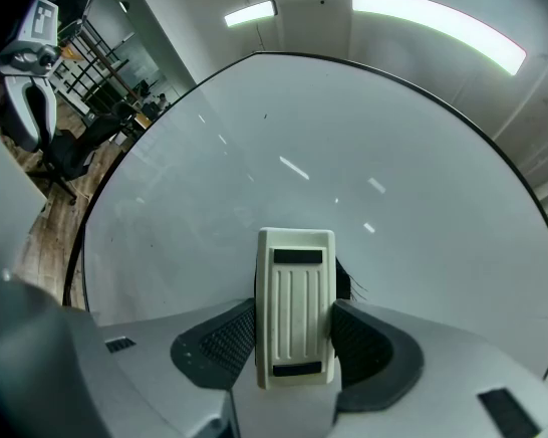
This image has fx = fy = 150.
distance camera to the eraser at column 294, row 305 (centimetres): 8.5
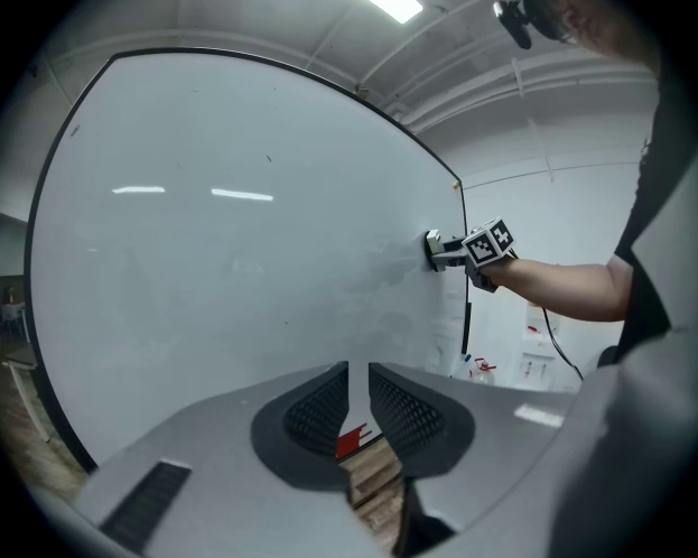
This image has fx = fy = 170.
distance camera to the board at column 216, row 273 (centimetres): 18.8
